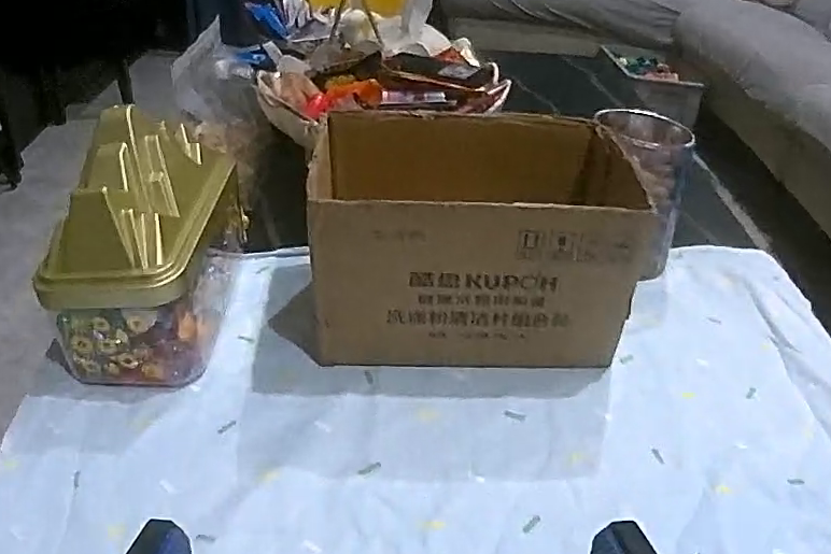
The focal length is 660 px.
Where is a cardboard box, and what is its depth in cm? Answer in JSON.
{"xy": [461, 241], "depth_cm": 42.8}
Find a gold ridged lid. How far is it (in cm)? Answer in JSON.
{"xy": [150, 192], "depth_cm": 45.8}
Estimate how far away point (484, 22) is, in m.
1.862
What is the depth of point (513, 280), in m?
0.449
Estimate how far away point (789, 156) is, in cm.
128.0
